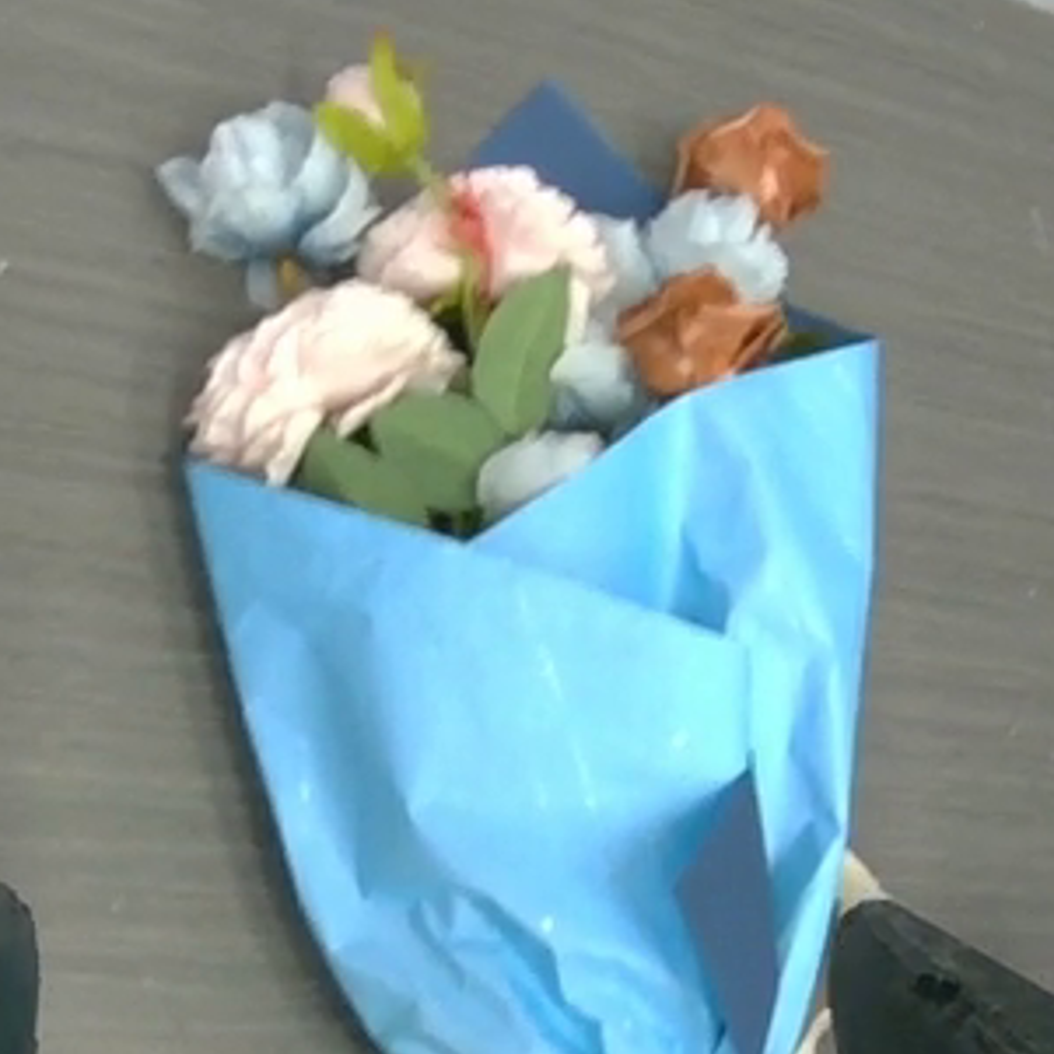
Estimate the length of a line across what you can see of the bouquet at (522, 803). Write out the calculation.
Actual span ~ 16.8 cm
Edges: (270, 804), (847, 802)
Span in pixels = sqrt((847 - 270)**2 + (804 - 802)**2) = 577 px
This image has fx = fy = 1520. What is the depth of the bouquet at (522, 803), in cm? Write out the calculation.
Distance = focal length * actual span / span in pixels = 1520 * 16.8 / 577 = 44.3 cm
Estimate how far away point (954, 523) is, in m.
0.575
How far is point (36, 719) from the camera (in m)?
0.418
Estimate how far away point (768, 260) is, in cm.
47.0
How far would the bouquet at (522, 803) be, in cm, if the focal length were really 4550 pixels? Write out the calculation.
Distance = focal length * actual span / span in pixels = 4550 * 16.8 / 577 = 132.5 cm
